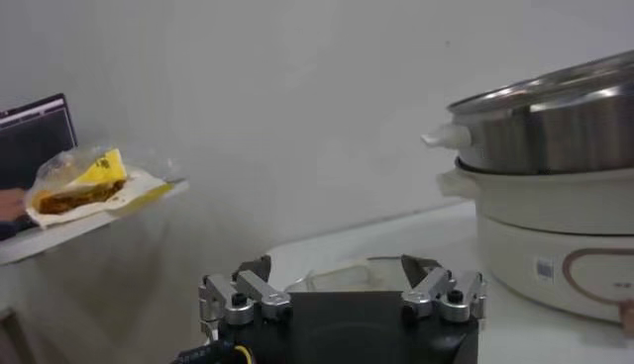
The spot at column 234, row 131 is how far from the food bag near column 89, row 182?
Approximately 0.318 metres.
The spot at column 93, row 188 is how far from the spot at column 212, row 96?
Approximately 0.327 metres.
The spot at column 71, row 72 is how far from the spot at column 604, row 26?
Approximately 1.109 metres.
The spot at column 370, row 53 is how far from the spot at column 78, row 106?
Approximately 0.693 metres.
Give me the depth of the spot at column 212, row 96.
Estimated at 0.721 metres.
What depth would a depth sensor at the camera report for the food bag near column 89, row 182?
That's 0.477 metres.
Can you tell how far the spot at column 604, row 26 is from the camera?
Close to 0.585 metres.
